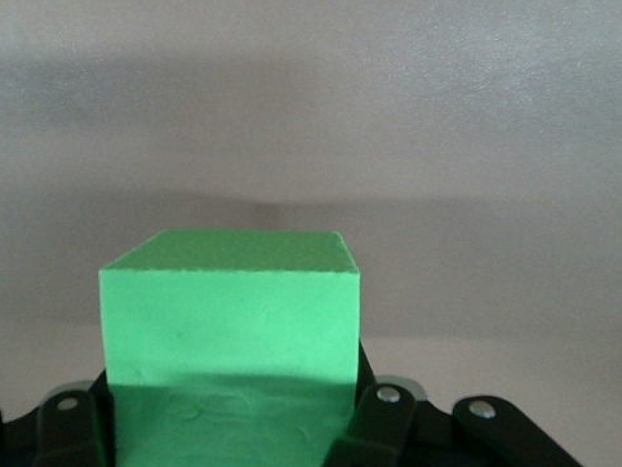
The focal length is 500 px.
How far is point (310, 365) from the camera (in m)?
0.11
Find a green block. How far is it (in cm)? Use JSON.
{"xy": [231, 325], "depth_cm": 11.2}
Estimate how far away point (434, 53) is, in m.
0.20
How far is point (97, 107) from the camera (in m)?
0.21
